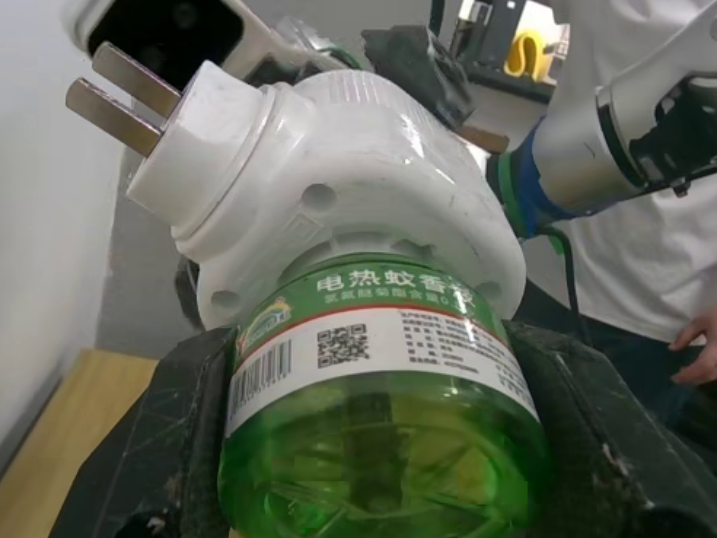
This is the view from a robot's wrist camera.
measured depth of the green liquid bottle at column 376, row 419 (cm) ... 6.5
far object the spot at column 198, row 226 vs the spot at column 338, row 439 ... spot at column 198, row 226
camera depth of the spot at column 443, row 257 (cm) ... 10.2
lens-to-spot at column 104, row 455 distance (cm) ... 6.3
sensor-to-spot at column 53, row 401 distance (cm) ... 47.4
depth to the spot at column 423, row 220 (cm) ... 9.6
